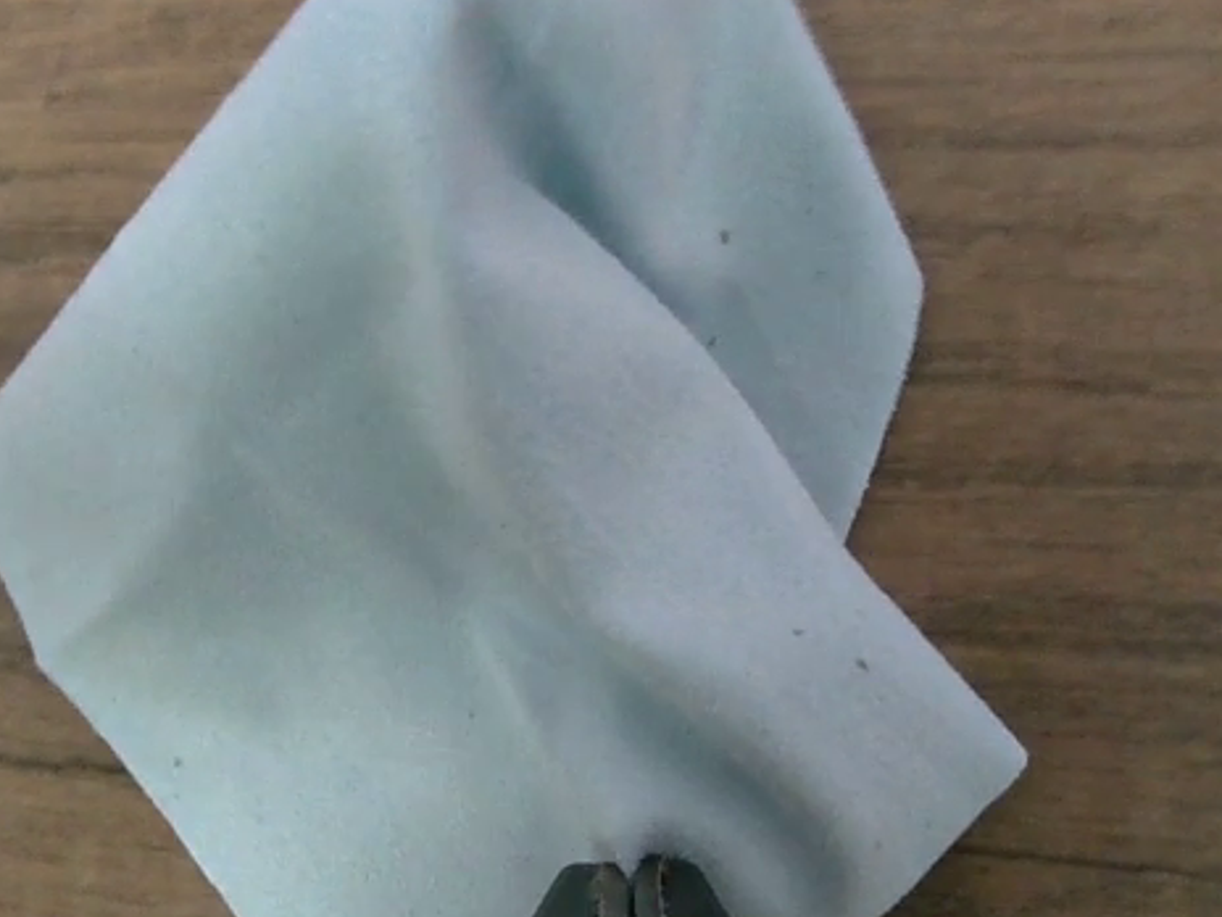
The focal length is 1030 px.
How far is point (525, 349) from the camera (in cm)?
10.0
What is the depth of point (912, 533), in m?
0.099
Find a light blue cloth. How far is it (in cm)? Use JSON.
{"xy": [488, 530], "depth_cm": 10.1}
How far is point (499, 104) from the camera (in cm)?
10.4
